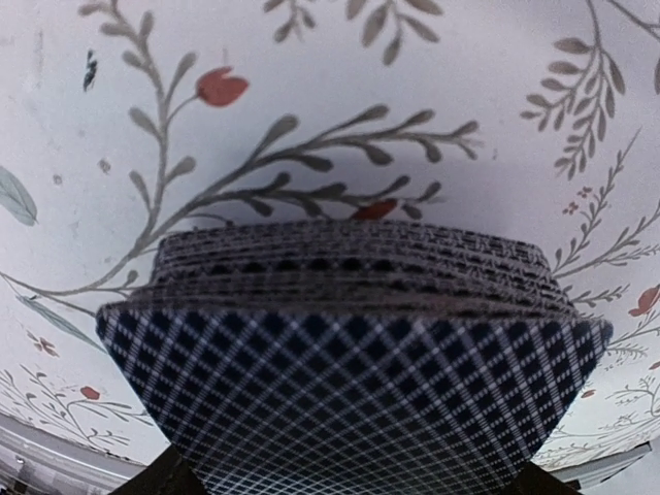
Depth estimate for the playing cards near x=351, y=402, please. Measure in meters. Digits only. 0.042
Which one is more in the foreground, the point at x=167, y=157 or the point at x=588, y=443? point at x=167, y=157
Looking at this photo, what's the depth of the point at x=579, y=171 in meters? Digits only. 0.048
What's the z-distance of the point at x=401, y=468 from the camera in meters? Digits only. 0.052
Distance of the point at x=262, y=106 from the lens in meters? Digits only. 0.043
